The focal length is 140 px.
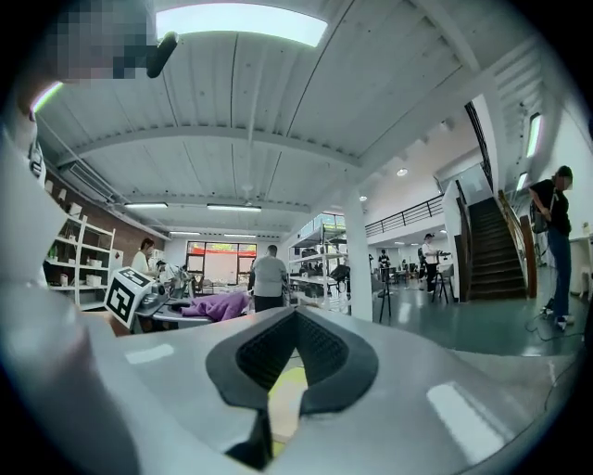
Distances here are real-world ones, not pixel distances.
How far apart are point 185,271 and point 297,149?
2903 millimetres

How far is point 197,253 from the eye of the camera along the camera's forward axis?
14.788 feet

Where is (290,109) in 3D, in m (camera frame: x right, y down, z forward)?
(-0.076, -1.382, 1.202)

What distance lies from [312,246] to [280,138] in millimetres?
2699

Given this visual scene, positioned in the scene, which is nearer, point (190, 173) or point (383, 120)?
point (383, 120)

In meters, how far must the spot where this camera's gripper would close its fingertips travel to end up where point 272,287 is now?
2.258

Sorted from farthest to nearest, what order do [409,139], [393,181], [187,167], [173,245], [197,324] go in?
1. [393,181]
2. [173,245]
3. [187,167]
4. [409,139]
5. [197,324]

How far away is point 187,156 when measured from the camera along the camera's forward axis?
1614 mm

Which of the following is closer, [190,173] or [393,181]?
[190,173]

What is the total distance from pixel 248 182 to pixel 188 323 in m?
2.313

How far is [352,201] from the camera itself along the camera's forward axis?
2174 mm

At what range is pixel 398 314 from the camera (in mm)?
1944

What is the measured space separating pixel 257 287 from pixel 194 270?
3894 millimetres

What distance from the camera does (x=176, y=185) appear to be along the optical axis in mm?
2210

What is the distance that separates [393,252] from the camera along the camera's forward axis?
6.343 meters

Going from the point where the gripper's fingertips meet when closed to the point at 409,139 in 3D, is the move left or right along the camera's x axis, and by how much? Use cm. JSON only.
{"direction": "right", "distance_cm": 131.6}

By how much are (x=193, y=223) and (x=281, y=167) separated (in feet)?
12.327

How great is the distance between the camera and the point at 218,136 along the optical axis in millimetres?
1264

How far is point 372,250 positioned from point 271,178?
6.862 meters

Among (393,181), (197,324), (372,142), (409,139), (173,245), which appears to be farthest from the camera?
(393,181)

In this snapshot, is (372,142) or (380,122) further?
(372,142)

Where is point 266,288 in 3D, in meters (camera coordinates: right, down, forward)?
(-0.500, 0.820, 2.154)

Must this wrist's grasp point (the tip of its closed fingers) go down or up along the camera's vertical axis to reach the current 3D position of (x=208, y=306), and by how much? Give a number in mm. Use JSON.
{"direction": "down", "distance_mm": 62}

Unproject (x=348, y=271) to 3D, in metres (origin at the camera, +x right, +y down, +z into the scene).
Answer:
(0.789, 0.512, 2.053)

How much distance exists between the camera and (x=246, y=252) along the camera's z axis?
4945 millimetres

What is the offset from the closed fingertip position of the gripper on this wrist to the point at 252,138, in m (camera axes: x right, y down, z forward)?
(-0.519, -1.216, 1.294)

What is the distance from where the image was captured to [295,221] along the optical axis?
4.680 m
